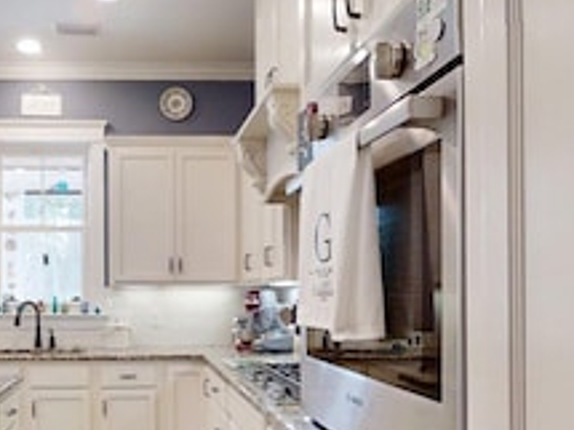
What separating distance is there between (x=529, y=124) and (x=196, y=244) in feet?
12.8

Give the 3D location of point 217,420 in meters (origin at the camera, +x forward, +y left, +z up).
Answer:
(3.56, 0.38, -1.10)

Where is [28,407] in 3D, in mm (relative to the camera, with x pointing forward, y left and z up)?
(3891, 1593, -1179)

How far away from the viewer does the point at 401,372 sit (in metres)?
1.12

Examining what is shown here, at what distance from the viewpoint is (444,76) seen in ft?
3.34

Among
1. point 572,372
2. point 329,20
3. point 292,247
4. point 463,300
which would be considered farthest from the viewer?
point 292,247

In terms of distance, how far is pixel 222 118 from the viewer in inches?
194

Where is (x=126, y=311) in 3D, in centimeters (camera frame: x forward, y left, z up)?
(467, 115, -68)

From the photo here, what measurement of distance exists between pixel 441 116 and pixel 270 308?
3.69 metres

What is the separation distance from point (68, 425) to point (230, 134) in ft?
7.49

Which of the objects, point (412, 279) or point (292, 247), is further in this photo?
point (292, 247)

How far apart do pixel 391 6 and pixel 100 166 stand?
370 centimetres

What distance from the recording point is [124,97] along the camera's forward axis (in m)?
4.81

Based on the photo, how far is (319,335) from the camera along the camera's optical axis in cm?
157

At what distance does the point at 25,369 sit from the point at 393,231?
3.40 metres

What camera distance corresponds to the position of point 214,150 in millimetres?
4623

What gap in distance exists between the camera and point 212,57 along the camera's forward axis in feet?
15.6

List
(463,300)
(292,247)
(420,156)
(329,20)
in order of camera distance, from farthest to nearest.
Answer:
(292,247), (329,20), (420,156), (463,300)

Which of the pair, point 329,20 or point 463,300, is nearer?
point 463,300

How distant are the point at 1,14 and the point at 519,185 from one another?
3790 mm

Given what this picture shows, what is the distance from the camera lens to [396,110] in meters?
1.05

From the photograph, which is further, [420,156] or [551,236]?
[420,156]

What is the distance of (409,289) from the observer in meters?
1.12
